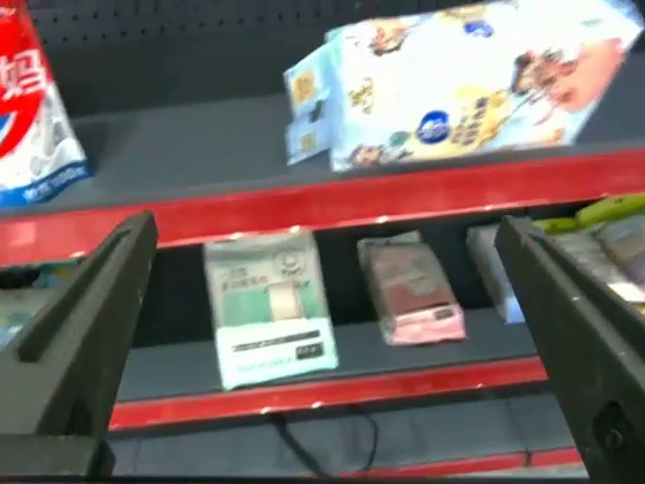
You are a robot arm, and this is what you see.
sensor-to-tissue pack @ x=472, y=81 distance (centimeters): 30.6
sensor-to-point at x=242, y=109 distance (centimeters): 44.5
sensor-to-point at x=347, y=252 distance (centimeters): 81.5
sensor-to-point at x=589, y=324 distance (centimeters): 8.8
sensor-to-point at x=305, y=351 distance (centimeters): 67.4
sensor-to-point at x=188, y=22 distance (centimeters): 55.3
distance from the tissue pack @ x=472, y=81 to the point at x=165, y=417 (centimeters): 68.5
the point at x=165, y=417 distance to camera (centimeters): 72.2
